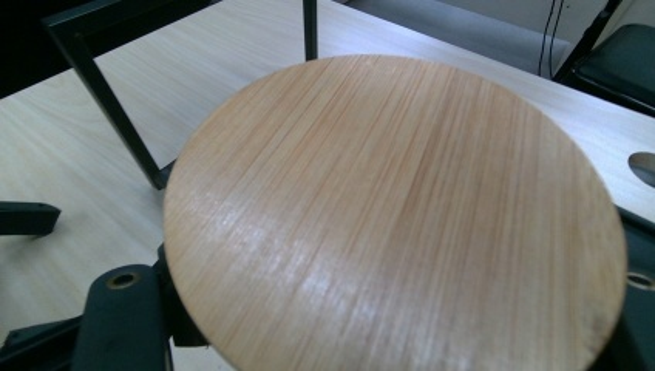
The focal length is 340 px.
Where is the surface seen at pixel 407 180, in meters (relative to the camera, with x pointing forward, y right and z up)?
(0.069, 0.016, 0.001)

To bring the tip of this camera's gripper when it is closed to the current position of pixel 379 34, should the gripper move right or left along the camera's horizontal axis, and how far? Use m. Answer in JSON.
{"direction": "right", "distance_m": 0.060}

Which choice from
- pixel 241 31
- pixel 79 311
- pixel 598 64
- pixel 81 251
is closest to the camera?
pixel 79 311

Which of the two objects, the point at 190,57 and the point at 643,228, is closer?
the point at 643,228

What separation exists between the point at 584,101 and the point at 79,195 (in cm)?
50.0

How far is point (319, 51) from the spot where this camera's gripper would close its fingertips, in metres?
0.34

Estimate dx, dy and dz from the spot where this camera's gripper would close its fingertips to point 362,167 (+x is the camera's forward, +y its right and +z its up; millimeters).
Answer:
(-41, -1, 10)

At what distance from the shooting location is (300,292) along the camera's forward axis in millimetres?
55

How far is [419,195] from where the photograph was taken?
0.217 feet

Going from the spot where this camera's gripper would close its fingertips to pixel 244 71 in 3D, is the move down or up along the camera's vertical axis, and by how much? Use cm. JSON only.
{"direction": "up", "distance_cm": 13.4}

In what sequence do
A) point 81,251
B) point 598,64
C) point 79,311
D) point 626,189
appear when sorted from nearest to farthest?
point 79,311
point 81,251
point 626,189
point 598,64

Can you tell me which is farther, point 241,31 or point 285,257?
point 241,31

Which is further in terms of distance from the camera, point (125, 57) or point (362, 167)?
point (125, 57)

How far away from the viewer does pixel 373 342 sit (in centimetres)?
5.0

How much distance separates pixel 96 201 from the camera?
0.870 ft

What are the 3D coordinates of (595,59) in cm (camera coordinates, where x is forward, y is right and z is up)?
(85.0, 68.5, 32.0)

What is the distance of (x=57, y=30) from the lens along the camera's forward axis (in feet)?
0.55

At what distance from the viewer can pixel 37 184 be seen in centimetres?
27.5

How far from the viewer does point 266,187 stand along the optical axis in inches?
2.69

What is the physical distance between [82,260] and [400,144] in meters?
0.26

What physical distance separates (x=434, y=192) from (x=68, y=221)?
28.9cm

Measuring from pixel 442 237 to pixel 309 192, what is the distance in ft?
0.09

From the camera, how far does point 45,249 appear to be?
0.24 metres

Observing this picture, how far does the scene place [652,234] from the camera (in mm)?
244

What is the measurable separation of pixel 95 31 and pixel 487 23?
1715 millimetres

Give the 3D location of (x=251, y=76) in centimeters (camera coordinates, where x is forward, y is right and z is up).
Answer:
(37.2, -8.4, 12.0)

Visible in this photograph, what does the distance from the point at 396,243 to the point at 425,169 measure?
0.74 inches
